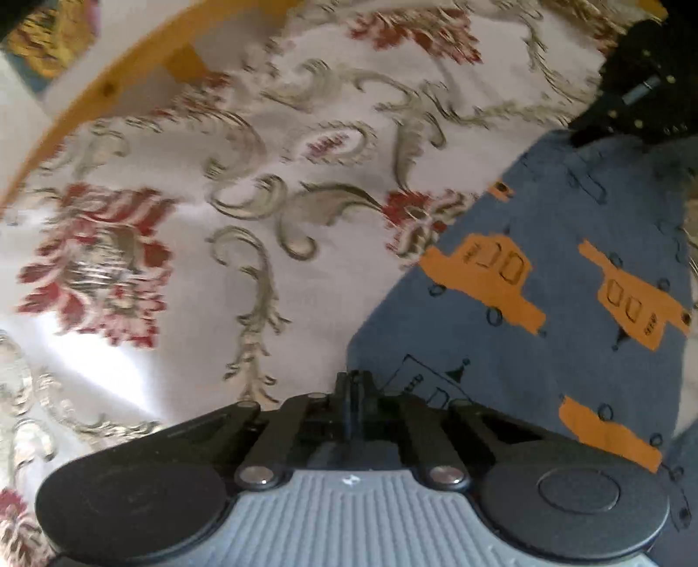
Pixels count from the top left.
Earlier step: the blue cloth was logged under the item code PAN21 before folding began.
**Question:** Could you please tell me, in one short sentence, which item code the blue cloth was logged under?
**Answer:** The blue cloth was logged under the item code PAN21.

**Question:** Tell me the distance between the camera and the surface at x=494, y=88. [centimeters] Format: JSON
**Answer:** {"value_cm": 24.1}

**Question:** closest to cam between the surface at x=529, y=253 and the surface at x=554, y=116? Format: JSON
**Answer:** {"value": "surface at x=529, y=253"}

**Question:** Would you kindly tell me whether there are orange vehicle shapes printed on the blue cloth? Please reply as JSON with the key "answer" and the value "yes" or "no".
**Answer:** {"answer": "yes"}

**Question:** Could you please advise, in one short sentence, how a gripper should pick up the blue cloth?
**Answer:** Pinch the cloth gently near an edge and lift it slowly, without catching the fabric underneath.

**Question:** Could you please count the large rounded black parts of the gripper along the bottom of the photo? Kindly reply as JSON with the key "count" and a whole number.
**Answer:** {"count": 2}

